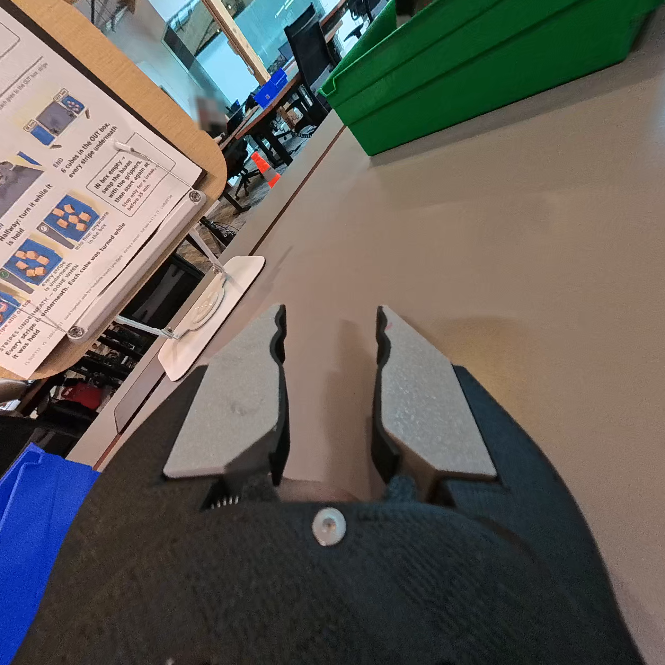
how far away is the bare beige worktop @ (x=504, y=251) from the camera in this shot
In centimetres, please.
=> Around 18.2 cm.
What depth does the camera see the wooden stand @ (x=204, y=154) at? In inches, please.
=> Somewhere near 13.2 in.
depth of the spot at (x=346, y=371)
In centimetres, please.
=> 20.9 cm.
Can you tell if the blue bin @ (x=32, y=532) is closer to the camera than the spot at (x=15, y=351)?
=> Yep.
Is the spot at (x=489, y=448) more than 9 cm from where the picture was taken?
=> Nope.
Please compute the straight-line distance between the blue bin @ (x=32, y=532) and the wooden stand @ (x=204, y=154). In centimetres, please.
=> Looks like 37.7 cm.
